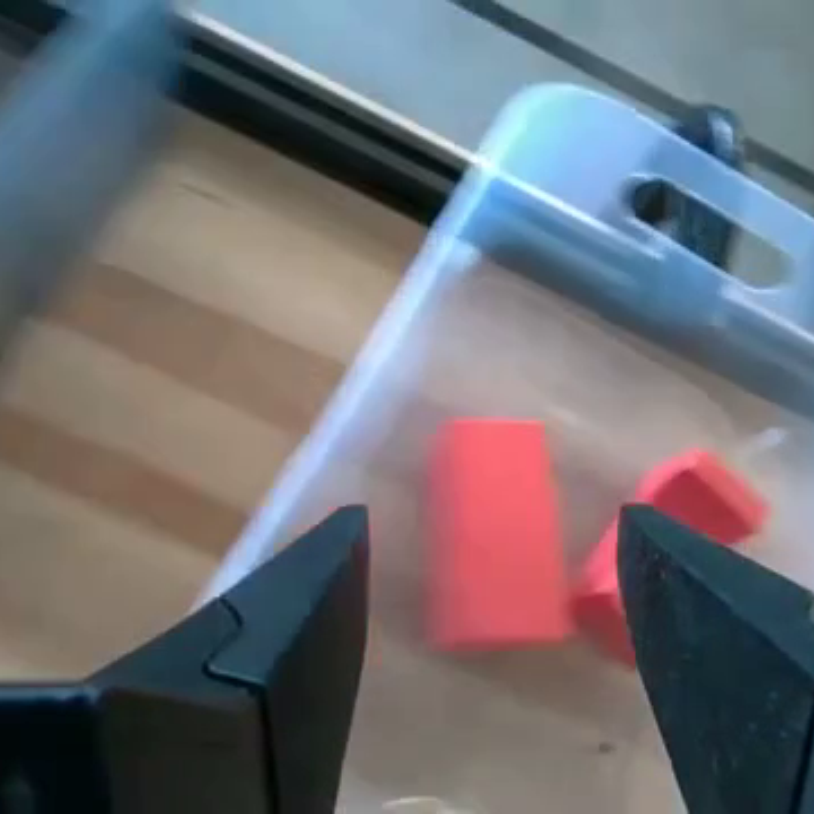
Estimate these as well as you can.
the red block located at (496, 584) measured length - 6 cm.
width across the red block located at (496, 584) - 3 cm.
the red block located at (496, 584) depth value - 19 cm.
